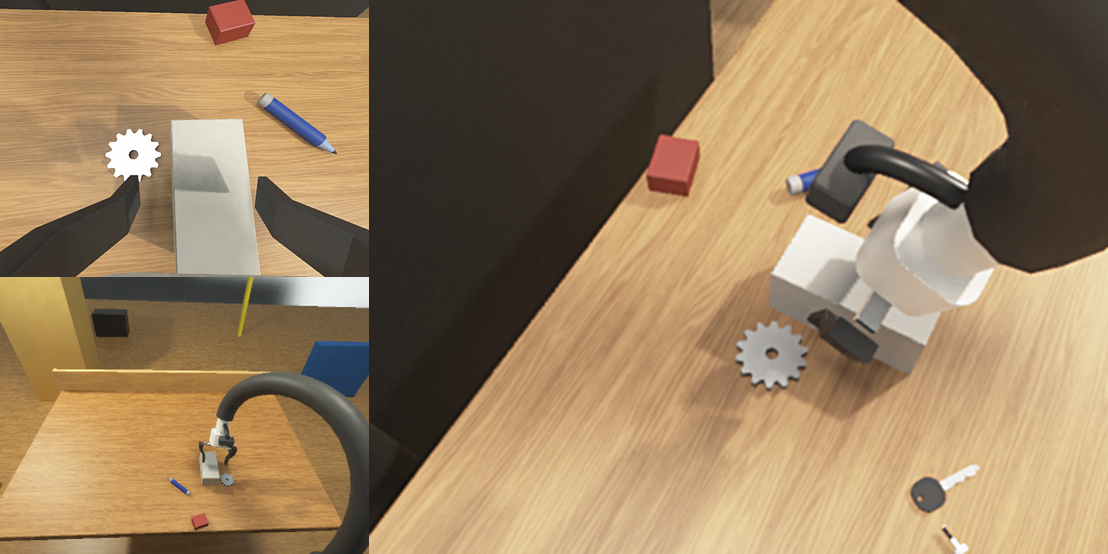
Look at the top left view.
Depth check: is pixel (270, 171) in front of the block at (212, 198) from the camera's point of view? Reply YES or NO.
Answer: NO.
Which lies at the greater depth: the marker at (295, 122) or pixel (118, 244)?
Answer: The marker at (295, 122) lies farther out.
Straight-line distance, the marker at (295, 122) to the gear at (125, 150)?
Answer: ~0.180 m
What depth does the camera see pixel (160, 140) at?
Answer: 0.183 m.
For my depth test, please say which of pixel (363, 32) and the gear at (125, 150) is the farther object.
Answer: Pixel (363, 32) is farther.
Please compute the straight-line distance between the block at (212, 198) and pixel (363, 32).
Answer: Best guess: 0.318 m.
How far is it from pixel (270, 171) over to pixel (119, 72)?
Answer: It comes to 0.200 m.
